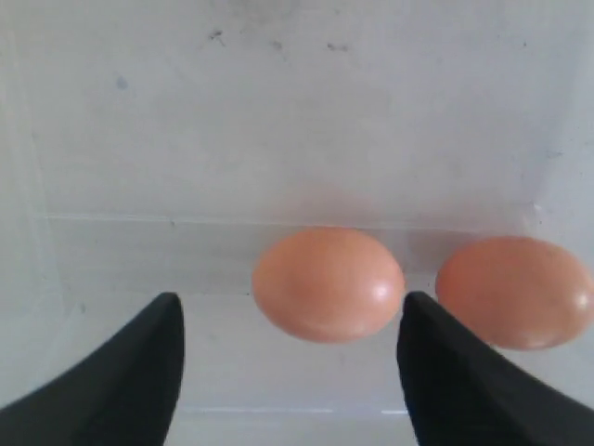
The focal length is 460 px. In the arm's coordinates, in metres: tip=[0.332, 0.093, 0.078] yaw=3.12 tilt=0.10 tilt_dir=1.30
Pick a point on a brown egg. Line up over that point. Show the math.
Brown egg: pixel (329, 283)
Where the gripper would land: (296, 194)
Gap right in the image: about 0.012 m
Gap up in the image: about -0.018 m
Image right, in the arm's axes = (cos(yaw), sin(yaw)) = (cos(3.12), sin(3.12)) = (-1.000, 0.022)
Image up, in the arm's axes = (-sin(yaw), cos(yaw)) = (-0.022, -1.000)
Move = gap right * image right + gap up * image up = 0.012 * (-1.000, 0.022) + (-0.018) * (-0.022, -1.000) = (-0.012, 0.018) m
Target = tip + move = (0.332, 0.093) + (-0.012, 0.018) = (0.320, 0.111) m
Distance to move = sqrt((-0.012)^2 + 0.018^2) = 0.022 m
Already lined up (within 0.02 m)? 0.022 >= 0.02, so no
